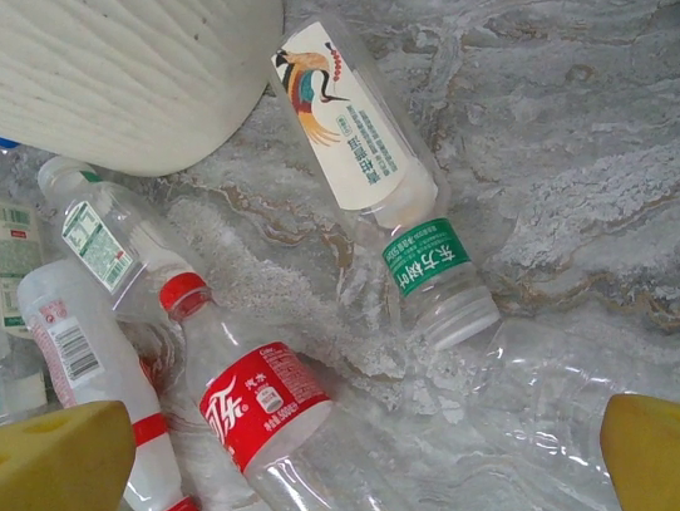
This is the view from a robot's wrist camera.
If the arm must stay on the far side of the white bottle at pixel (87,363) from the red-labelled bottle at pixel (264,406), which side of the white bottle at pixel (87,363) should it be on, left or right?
Left

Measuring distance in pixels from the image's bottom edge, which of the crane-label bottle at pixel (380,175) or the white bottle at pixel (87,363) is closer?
The white bottle

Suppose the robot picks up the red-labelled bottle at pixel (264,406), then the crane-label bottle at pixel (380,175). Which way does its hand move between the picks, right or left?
Right

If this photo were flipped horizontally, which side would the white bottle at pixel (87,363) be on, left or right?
Right

